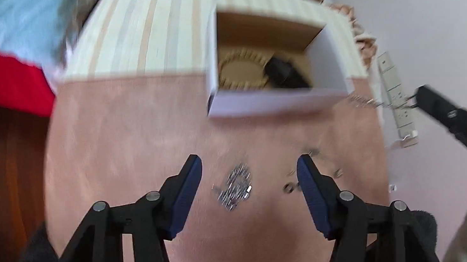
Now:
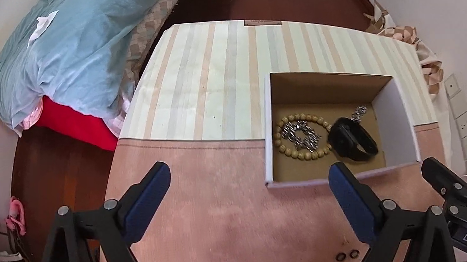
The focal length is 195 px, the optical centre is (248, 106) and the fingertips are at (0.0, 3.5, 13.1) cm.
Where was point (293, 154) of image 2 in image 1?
[233, 83]
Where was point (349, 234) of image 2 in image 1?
[292, 165]
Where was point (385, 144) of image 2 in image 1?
[317, 82]
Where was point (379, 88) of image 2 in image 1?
[312, 36]
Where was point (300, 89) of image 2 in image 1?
[241, 27]
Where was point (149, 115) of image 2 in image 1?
[94, 53]
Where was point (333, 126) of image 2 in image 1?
[270, 60]
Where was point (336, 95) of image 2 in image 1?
[273, 37]
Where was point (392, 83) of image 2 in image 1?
[323, 32]
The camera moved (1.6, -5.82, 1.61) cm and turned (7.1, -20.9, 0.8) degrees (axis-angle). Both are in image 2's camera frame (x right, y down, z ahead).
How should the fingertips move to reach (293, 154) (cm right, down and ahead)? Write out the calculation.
In image 1: (233, 83)
Lens distortion: small
Corrected for the turn = (233, 83) rotated by (-7.1, 20.9, -0.8) degrees = (306, 107)
Shift in y = 107 - 154 = -47 px
Pixels from centre = 107 - 106 = 1 px
Depth = (focal length × move down - pixels from centre × move ahead) / shift = (195 × (-5.82) - 1 × 1.61) / (-47) = (-1134.9 - 1.61) / (-47) = -1136.51 / (-47) = 24.2 cm
Right of the camera ≈ 5.8 cm
Down from the camera ≈ 6.2 cm
Offset = (right, down, depth) - fingertips = (5.8, 6.2, 24.2) - (0.0, 3.5, 13.1) = (5.8, 2.7, 11.1) cm
Between the fingers? no
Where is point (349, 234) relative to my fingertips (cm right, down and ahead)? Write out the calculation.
In image 1: (292, 165)
Lens distortion: too large to triangulate
Estimated depth ≈ 18.2 cm
Right of the camera ≈ 12.8 cm
Down from the camera ≈ 16.2 cm
Offset = (right, down, depth) - fingertips = (12.8, 16.2, 18.2) - (0.0, 3.5, 13.1) = (12.8, 12.7, 5.1) cm
Between the fingers? no
